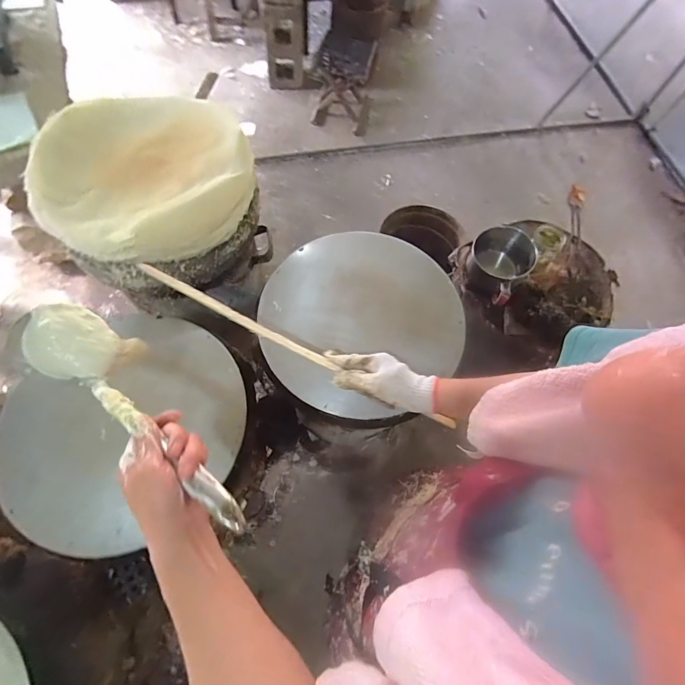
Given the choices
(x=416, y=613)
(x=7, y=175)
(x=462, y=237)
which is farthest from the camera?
(x=462, y=237)

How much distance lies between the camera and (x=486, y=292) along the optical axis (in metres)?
0.916

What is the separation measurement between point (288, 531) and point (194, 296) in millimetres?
1002

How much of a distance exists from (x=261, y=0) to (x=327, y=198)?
108.4 centimetres

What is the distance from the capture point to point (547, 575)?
22.3 cm

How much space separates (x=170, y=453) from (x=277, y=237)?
1574mm

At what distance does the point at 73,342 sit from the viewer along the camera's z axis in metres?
0.438

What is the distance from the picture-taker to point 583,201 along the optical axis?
200.9 centimetres

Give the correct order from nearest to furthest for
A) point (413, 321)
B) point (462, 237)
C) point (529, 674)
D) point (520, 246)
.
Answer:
point (529, 674) < point (413, 321) < point (520, 246) < point (462, 237)

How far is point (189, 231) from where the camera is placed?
689 millimetres

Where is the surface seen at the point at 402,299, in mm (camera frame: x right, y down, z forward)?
(120, -86, 778)

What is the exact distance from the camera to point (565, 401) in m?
0.279

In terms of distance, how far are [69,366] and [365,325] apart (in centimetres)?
47.3

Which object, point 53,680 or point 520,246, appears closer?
point 53,680

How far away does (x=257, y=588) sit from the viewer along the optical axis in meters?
1.202

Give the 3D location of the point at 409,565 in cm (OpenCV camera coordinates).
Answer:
(7.8, 26.2, 45.5)

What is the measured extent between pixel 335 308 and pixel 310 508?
2.904 feet

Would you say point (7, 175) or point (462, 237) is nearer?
point (7, 175)

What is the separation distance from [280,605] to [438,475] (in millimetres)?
876

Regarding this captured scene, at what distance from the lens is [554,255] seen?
957 mm

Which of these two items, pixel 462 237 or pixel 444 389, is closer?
pixel 444 389

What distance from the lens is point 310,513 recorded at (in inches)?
52.48

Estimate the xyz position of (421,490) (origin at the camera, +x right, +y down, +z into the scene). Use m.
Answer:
(0.132, 0.247, 0.643)
